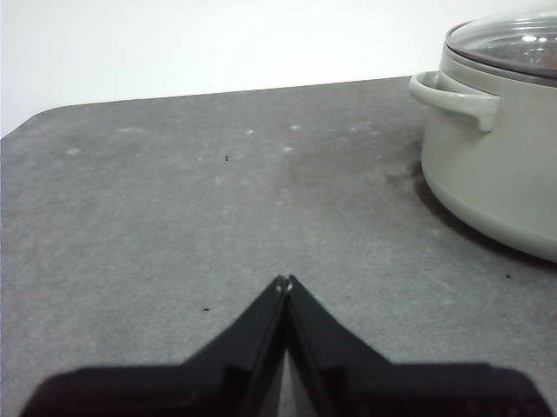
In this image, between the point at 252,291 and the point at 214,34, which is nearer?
the point at 252,291

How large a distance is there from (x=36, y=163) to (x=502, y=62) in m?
0.523

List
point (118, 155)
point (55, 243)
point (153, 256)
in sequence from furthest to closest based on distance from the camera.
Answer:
point (118, 155), point (55, 243), point (153, 256)

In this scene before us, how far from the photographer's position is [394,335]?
0.256 metres

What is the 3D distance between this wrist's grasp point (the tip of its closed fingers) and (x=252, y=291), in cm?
17.7

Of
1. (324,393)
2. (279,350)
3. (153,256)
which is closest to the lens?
(324,393)

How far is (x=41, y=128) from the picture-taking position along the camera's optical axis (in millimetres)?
620

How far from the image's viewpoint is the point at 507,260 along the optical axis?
0.307 m

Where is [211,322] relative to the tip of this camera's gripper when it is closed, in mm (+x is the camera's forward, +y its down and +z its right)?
(150, 49, -52)

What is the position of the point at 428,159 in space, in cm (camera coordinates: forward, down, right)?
(35.0, -4.4, 12.7)

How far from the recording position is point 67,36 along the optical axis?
0.652 meters

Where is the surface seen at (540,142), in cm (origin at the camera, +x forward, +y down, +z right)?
(24.6, -4.1, 15.7)

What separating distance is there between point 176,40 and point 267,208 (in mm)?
432

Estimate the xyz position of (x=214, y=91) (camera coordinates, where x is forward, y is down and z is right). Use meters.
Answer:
(0.721, -0.215, -0.129)

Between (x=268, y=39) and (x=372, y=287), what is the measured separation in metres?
0.533

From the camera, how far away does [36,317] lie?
0.943ft

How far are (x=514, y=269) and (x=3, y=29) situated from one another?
78.8cm

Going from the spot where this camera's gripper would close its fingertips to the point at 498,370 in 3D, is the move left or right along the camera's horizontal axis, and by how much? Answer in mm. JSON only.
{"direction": "right", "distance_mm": 29}

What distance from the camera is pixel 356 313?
10.74 inches

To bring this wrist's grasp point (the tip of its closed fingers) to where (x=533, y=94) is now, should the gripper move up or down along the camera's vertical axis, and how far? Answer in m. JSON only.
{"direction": "up", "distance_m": 0.099}

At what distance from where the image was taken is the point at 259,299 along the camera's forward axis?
110 mm

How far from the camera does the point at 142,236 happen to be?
1.185 feet

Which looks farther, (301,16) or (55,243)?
(301,16)

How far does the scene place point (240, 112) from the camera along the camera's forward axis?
62.6 centimetres

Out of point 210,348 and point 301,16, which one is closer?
point 210,348

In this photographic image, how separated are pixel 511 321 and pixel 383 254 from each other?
0.099 m

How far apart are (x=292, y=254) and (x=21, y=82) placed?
2.084 ft
